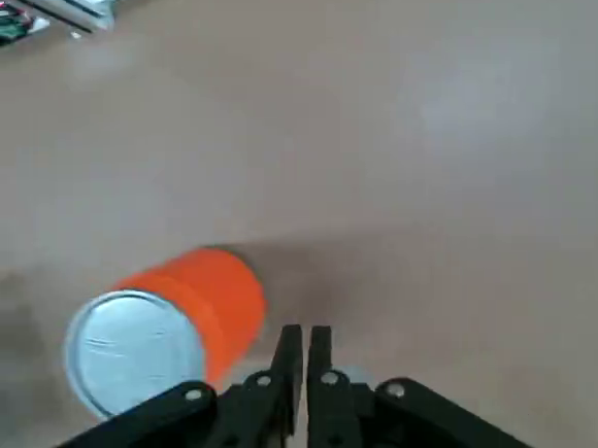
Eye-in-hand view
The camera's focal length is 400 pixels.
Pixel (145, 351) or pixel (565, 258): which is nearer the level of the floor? pixel (565, 258)
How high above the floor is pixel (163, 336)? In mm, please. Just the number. 206
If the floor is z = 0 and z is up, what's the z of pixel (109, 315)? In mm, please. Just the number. 206
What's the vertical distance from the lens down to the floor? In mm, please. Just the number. 592
